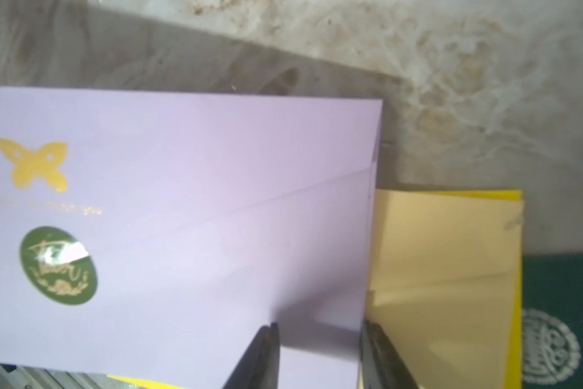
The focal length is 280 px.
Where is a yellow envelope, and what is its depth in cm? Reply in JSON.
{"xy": [446, 258], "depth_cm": 8.0}
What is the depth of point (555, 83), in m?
0.07
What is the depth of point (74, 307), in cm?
11.7
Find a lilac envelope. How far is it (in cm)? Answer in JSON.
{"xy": [211, 196], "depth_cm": 9.3}
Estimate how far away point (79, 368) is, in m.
0.13
